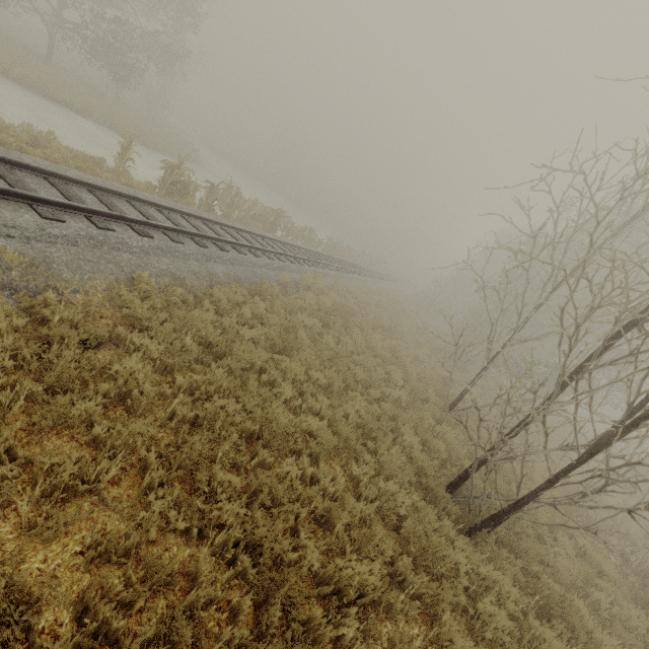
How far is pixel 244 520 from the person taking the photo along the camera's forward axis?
12.0ft

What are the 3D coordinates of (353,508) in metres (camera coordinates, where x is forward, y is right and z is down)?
(5.18, 0.46, 2.94)

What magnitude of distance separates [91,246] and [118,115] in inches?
849

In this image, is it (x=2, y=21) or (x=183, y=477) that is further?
(x=2, y=21)

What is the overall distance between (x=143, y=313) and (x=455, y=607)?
690cm

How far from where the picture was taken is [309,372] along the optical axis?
7160 mm

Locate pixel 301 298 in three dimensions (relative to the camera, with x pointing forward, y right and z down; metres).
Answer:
(13.29, -0.93, -1.06)

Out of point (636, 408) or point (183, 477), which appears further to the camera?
point (636, 408)

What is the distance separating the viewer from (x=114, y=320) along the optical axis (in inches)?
225

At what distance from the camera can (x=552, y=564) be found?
718cm

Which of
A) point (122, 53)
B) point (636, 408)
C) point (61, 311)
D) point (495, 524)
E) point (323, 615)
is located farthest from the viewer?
point (122, 53)

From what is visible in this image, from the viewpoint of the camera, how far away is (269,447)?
538 cm

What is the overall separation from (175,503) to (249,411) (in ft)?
7.06

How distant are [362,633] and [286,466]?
6.82 feet

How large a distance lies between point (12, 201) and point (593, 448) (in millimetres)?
10637

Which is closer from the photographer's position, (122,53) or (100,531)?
(100,531)

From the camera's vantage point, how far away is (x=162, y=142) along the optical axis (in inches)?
957

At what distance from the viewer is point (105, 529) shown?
325cm

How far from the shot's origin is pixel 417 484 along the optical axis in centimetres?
662

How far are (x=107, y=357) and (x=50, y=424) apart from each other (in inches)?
56.3

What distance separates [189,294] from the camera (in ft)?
24.2

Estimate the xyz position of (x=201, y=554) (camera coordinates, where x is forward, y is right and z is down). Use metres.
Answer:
(3.26, -1.24, 2.31)

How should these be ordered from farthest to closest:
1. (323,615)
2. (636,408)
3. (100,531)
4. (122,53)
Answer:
(122,53), (636,408), (323,615), (100,531)
